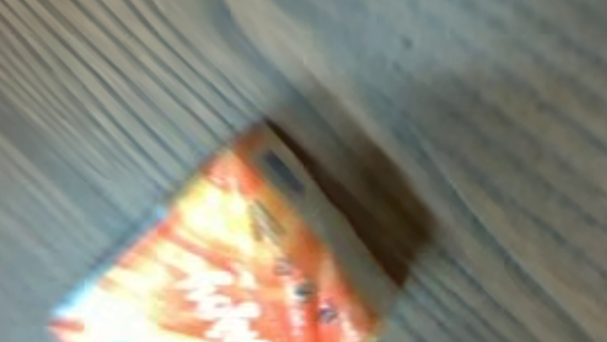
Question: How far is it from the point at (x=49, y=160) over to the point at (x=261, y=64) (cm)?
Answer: That's roughly 7.0 centimetres.

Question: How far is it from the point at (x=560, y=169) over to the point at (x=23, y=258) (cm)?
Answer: That's roughly 15.1 centimetres.

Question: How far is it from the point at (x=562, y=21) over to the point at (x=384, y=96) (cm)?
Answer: That's roughly 4.2 centimetres.

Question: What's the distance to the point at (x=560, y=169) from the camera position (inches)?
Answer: Somewhere near 6.4 inches.

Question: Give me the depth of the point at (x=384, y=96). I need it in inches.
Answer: Maybe 6.7 inches.

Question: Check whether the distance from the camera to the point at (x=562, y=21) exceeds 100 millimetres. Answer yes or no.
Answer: Yes.

